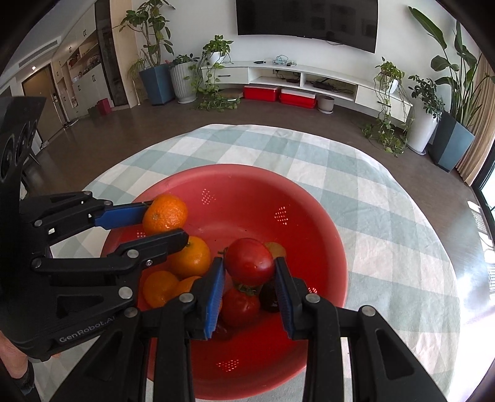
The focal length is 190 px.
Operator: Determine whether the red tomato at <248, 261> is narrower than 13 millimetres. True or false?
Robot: false
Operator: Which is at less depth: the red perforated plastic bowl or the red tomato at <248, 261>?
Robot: the red tomato
